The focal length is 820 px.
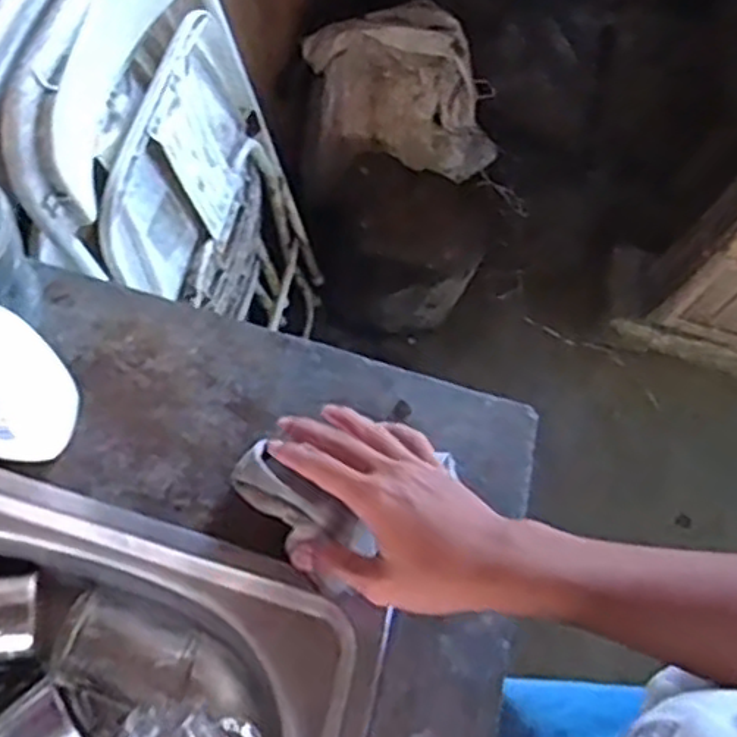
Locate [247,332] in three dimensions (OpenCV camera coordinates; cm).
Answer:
(-10.0, -3.1, 66.6)

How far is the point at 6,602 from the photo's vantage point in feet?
2.037

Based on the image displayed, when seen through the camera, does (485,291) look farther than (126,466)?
Yes

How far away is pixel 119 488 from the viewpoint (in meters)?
0.608

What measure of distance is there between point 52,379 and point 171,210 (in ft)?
1.553

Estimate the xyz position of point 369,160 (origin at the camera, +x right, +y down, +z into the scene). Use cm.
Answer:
(0.0, -38.6, 149.6)

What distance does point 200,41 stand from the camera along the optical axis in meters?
0.983

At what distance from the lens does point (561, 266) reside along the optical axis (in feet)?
5.610

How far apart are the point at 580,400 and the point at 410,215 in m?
0.495

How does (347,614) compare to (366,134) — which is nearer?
(347,614)

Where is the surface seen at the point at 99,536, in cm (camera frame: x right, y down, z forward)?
(-19.2, 11.7, 58.6)

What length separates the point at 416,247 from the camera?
1447 millimetres

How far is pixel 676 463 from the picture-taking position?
1.665 m

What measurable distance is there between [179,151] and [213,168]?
0.294ft

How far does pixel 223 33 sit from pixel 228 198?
0.224 m

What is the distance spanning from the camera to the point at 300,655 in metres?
0.588

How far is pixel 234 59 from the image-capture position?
106.4cm

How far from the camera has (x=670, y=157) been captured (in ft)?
5.886

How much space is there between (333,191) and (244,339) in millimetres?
829

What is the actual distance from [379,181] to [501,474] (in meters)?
0.928
